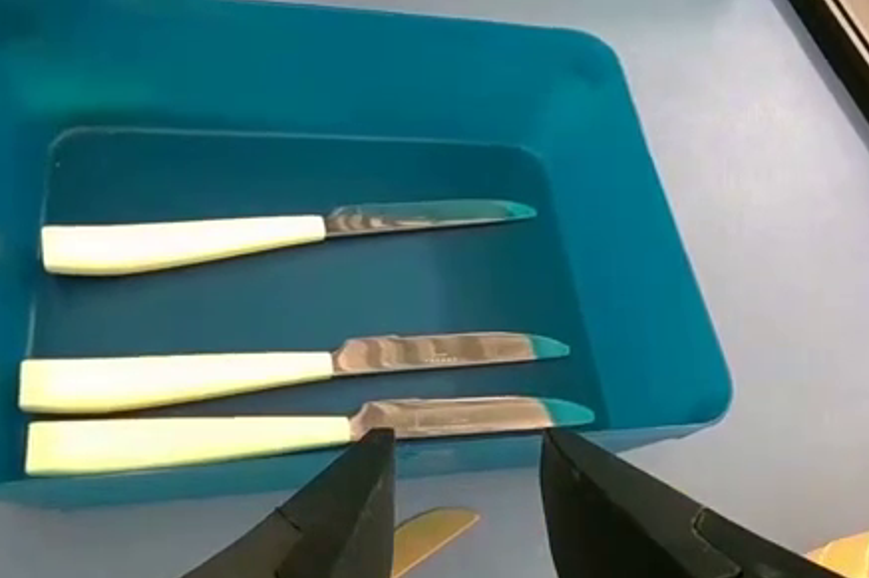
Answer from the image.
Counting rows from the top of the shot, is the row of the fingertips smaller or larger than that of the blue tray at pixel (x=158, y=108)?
Larger.
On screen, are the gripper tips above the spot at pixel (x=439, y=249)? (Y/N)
N.
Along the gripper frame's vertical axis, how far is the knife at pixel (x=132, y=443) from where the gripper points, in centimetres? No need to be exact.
5 centimetres down.
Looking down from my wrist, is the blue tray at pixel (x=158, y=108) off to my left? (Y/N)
Y.
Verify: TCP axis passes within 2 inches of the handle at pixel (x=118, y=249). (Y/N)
N.
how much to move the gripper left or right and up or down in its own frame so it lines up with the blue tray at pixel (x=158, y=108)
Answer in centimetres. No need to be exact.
13 centimetres left / 6 centimetres up.
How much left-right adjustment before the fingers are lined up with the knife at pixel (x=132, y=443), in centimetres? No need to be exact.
11 centimetres left.
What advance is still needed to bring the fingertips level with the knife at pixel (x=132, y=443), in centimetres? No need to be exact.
About 10 centimetres.
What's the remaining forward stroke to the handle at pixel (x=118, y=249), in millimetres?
About 156 millimetres.
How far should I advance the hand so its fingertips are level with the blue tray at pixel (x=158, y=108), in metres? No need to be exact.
About 0.21 metres.
